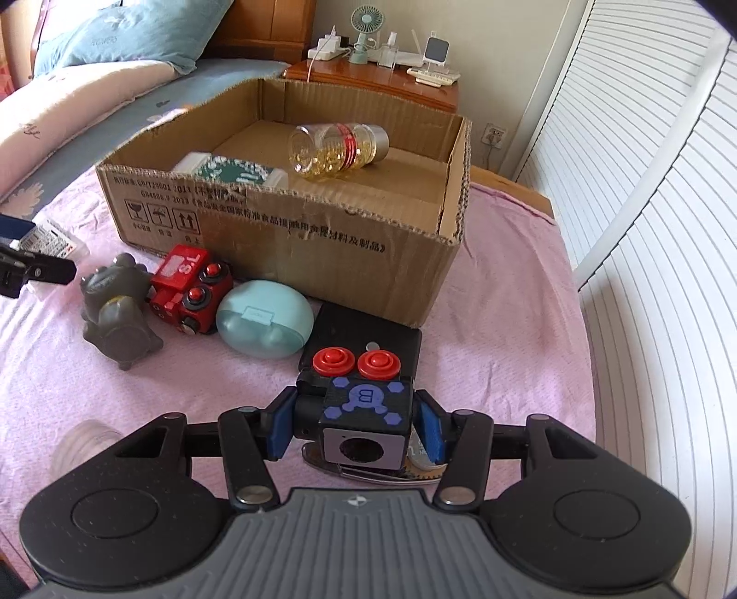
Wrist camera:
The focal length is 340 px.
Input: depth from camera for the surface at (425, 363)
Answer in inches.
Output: 8.4 inches
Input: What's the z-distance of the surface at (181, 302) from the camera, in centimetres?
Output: 18.5 centimetres
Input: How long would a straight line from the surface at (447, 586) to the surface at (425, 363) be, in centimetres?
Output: 18.1 centimetres
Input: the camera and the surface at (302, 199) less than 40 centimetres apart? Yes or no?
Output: yes
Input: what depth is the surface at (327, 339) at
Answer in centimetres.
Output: 20.3 centimetres
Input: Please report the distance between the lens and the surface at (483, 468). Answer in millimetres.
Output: 65 millimetres
